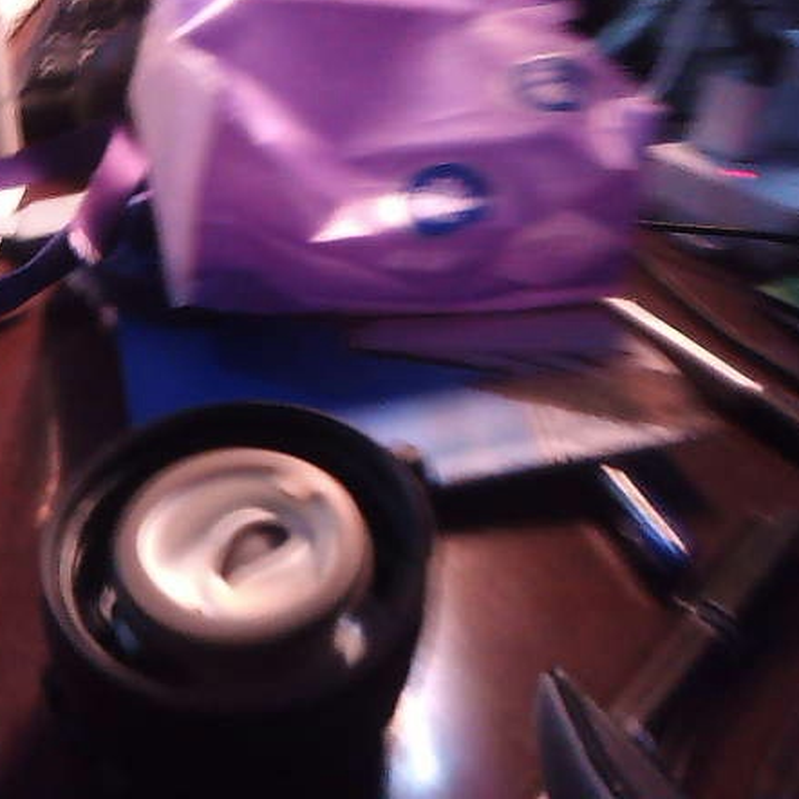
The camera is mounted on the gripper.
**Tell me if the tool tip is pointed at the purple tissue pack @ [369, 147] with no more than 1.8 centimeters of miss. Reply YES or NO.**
NO

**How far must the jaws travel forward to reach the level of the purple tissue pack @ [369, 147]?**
around 155 millimeters

